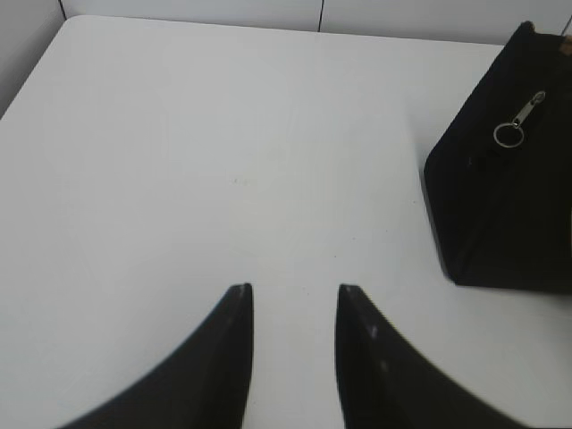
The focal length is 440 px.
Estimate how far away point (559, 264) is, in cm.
33.8
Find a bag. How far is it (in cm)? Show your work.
Position in the image: (497, 172)
Opposite edges: (497, 57), (497, 287)
Apparent span = 287 − 57 = 230 px
Actual span ≈ 17.8 cm
Distance from the camera = focal length × actual span ÷ apparent span = 440 × 17.8 ÷ 230 = 34.1 cm
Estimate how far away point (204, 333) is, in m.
0.087
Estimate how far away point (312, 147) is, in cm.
45.8
